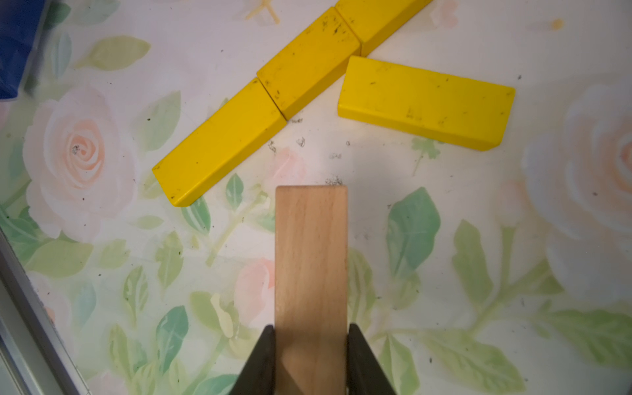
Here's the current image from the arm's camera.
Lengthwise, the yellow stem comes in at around 6.0 centimetres.
